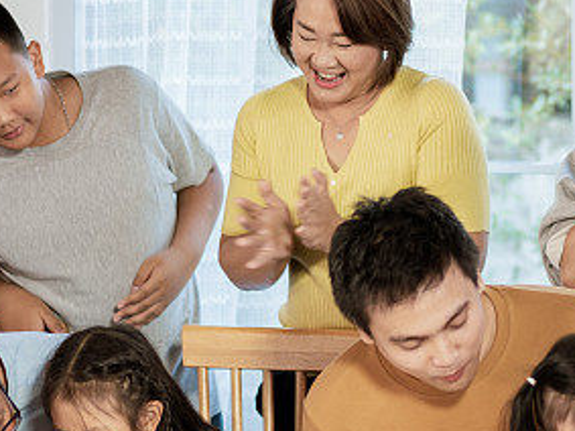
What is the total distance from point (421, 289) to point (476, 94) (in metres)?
1.69

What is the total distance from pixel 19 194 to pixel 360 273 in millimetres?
983

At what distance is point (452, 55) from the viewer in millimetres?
3662

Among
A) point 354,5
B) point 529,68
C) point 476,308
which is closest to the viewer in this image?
point 476,308

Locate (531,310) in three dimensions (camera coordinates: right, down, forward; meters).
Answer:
(0.36, 0.14, 2.47)

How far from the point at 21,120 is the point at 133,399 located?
66cm

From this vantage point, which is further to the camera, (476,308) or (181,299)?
(181,299)

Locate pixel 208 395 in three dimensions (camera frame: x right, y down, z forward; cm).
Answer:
(-13, 31, 282)

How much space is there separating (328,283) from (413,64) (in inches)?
36.6

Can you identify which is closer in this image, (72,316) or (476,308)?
(476,308)

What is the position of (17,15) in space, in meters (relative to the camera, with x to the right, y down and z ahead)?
(-0.61, -0.45, 3.80)

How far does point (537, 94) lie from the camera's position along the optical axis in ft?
12.5

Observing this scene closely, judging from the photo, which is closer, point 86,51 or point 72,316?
point 72,316

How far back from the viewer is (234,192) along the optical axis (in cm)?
296

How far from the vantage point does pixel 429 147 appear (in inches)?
111

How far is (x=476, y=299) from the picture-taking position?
230 centimetres

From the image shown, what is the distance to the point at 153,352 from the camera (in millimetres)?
2608

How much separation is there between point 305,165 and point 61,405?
64cm

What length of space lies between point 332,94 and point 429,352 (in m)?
0.69

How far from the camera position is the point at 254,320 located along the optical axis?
12.5 ft

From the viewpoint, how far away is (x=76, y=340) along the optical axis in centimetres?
259

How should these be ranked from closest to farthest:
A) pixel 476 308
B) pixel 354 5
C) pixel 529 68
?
pixel 476 308
pixel 354 5
pixel 529 68

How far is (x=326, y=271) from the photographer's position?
9.44ft
